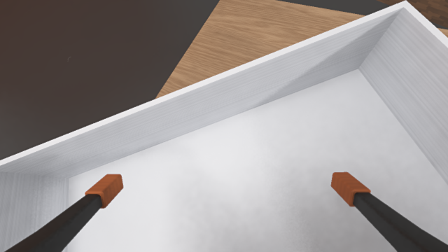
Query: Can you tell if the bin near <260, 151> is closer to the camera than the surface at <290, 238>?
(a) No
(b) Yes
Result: (a) No
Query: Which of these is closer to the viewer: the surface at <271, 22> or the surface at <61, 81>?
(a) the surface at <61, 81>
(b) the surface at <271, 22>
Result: (b) the surface at <271, 22>
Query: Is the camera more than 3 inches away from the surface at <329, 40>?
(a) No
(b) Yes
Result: (b) Yes
